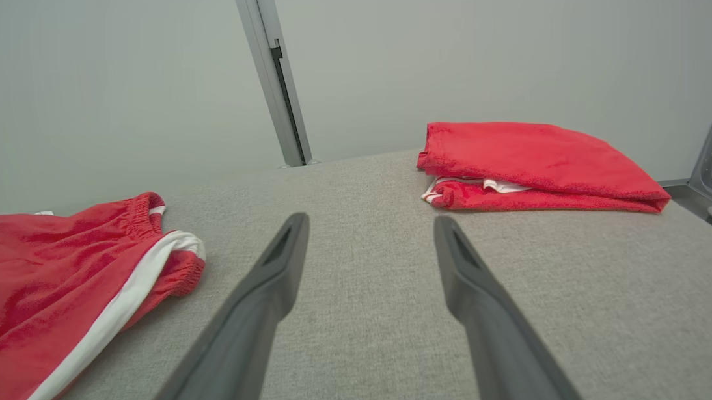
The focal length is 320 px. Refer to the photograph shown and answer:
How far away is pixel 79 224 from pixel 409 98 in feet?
1.89

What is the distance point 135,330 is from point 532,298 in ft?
0.89

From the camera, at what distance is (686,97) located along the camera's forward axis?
0.66m

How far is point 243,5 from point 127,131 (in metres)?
0.37

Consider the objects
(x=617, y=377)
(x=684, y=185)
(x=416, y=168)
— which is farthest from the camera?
(x=684, y=185)

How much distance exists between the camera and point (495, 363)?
63 millimetres

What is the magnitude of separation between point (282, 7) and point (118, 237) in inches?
19.41

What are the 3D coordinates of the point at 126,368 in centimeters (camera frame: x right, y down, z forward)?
(-14.4, 10.6, 20.1)

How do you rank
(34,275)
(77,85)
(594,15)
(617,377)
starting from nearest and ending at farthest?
(617,377)
(34,275)
(594,15)
(77,85)

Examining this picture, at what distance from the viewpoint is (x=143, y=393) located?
18.6cm

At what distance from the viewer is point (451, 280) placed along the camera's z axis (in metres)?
0.09

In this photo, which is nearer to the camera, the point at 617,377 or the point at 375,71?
the point at 617,377

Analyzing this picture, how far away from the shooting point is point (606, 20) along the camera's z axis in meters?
0.59

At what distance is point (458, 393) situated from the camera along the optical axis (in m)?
0.16

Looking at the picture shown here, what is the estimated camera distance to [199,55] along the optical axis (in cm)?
63.6

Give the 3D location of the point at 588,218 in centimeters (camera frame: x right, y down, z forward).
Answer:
(19.9, 1.6, 25.8)

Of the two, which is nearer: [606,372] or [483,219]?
[606,372]

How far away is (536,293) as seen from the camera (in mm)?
204

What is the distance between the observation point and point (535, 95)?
0.67m

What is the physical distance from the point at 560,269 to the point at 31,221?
473 mm

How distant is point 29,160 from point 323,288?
908 millimetres

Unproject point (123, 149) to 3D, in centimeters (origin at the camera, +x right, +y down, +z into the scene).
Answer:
(-51.9, -11.4, 73.5)
